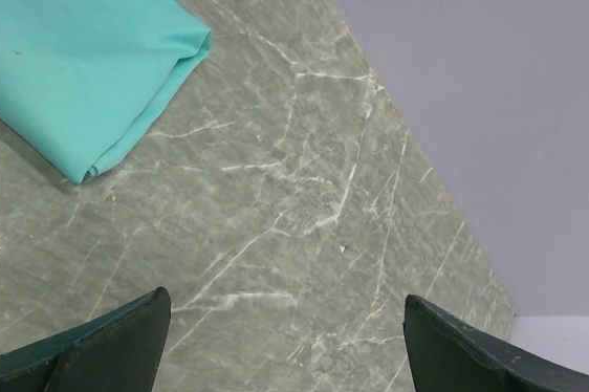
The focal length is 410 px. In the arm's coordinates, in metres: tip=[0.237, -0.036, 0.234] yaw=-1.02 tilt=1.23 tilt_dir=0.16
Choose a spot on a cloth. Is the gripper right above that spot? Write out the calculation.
Cloth: at (78, 73)
Where the gripper would land: (73, 311)
Gap right in the image ≈ -0.029 m
Gap up in the image ≈ 0.159 m
Image right, in the arm's axes = (cos(yaw), sin(yaw)) = (cos(-1.02), sin(-1.02)) = (0.523, -0.852)
Image up, in the arm's axes = (-sin(yaw), cos(yaw)) = (0.852, 0.523)
Move = gap right × image right + gap up × image up = -0.029 × (0.523, -0.852) + 0.159 × (0.852, 0.523) = (0.120, 0.108) m
New position = tip + move = (0.237, -0.036) + (0.120, 0.108) = (0.357, 0.072) m
Distance to move = √(0.120² + 0.108²) = 0.161 m
Lined up (within 0.02 m)? 0.161 ≥ 0.02, so no
